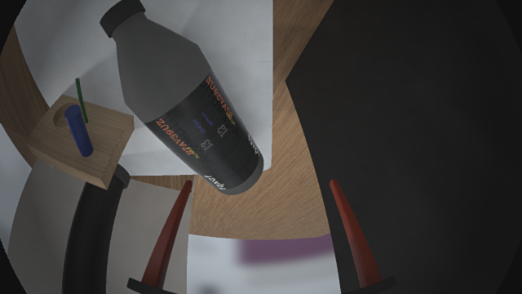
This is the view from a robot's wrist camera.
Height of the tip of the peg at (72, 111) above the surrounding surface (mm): 53
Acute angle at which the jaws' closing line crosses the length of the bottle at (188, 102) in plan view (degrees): 71
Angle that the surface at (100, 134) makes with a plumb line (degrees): 0
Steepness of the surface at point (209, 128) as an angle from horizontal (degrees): 40
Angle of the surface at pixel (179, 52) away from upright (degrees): 21
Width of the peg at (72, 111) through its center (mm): 16
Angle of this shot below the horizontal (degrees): 40
